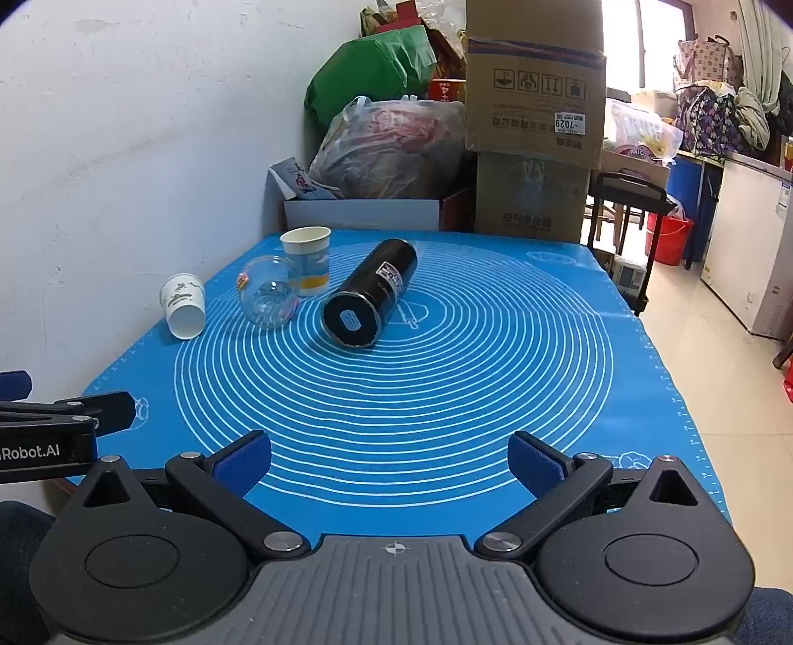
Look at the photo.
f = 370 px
(1) The white paper cup at [183, 294] needs to end up where the black cylinder at [356, 312] is; how far left/right, up/down and forward/back should it go by the camera's axes?
Solution: right by 23.2 centimeters / down by 3.2 centimeters / back by 3.8 centimeters
(2) Compared with 8 centimeters, is the black cylinder wider? Return a boolean.
Solution: false
